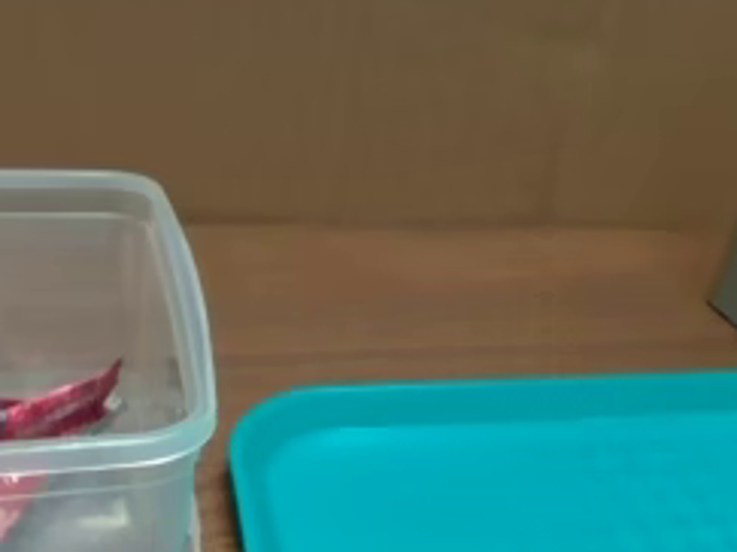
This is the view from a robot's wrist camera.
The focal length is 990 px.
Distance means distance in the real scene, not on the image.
need distance the point at x=680, y=271 to the point at x=347, y=301
Answer: Best guess: 23.2 cm.
The point at x=523, y=113 — depth?
Answer: The depth is 63.5 cm.
hey which is further back, the point at x=659, y=86 or the point at x=377, y=313
Answer: Probably the point at x=659, y=86.
When you look at this photo, can you tell me which of the two, the point at x=680, y=271 or the point at x=347, y=301, is positioned farther away from the camera that took it?
Answer: The more distant is the point at x=680, y=271.
need distance the point at x=43, y=107 to the point at x=483, y=95
Answer: It comes to 26.1 cm.
